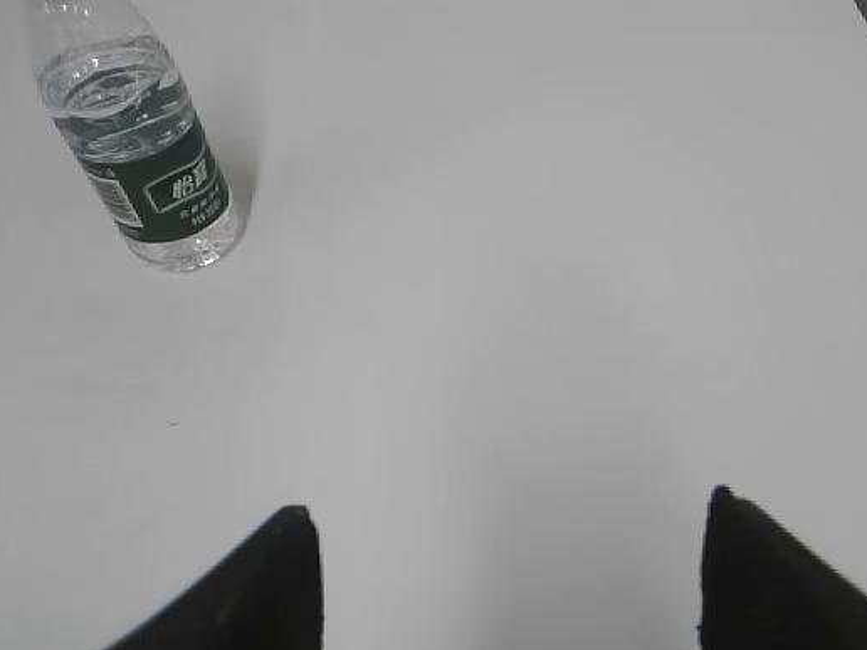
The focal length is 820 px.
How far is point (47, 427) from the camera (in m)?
0.39
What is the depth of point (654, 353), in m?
0.41
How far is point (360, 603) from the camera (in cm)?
33.8
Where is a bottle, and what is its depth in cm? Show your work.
Location: (141, 152)
Opposite edges: (74, 154), (191, 95)
Span in the image = √((191 − 74)² + (154 − 95)²) = 131 px
Actual span ≈ 5.9 cm
Distance from the camera = focal length × actual span ÷ span in the image = 820 × 5.9 ÷ 131 = 36.9 cm
